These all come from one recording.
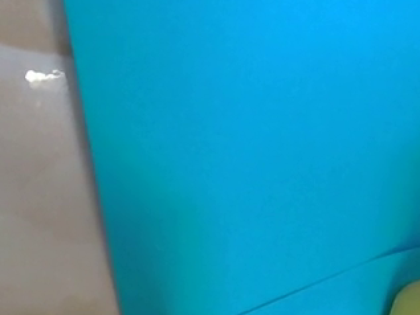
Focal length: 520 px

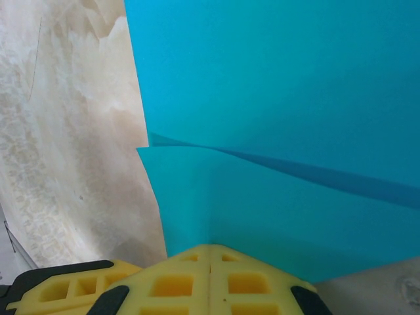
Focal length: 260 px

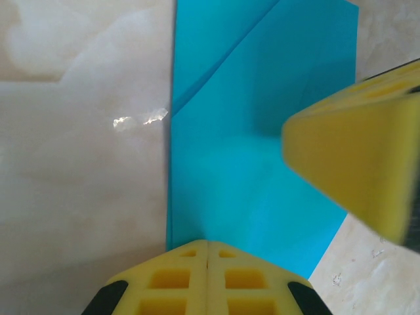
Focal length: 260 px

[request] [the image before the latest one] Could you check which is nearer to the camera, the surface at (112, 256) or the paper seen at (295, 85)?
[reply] The paper seen at (295, 85), I think.
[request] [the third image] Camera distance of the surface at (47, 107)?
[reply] About 6.7 cm from the camera.
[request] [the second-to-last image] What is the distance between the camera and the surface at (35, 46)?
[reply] Looks like 15.6 cm.
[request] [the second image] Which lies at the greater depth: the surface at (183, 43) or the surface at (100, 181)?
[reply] Looks like the surface at (100, 181).
